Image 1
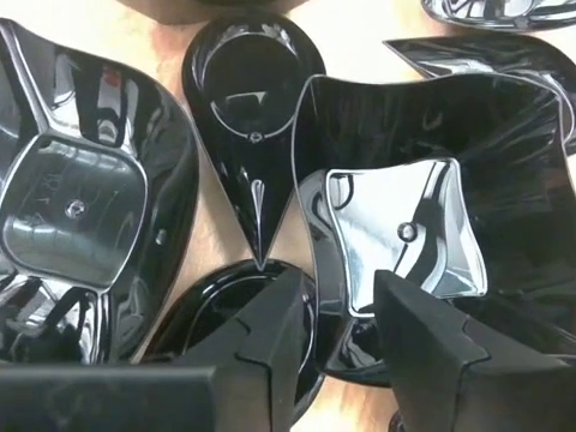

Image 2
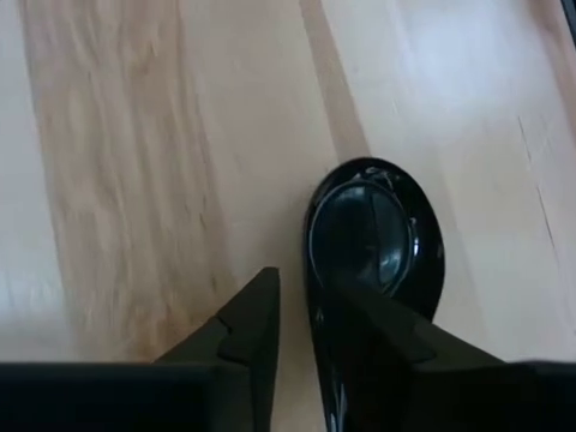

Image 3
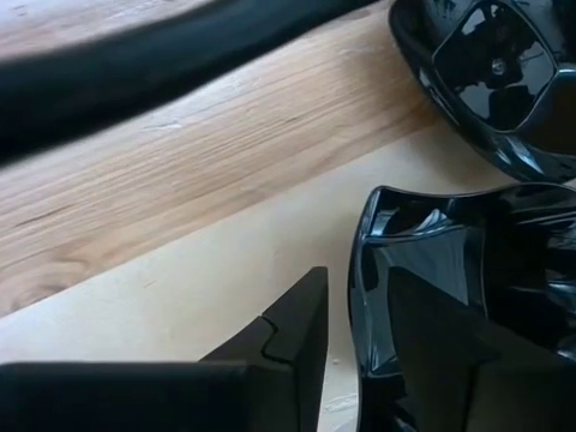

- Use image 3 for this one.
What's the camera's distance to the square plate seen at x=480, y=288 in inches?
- 5.0 in
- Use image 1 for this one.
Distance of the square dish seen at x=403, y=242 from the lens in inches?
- 5.5 in
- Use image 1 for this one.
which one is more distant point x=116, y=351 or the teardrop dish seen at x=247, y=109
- the teardrop dish seen at x=247, y=109
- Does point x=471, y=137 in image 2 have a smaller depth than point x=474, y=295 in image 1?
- no
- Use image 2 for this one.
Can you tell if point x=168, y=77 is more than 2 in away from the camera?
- yes
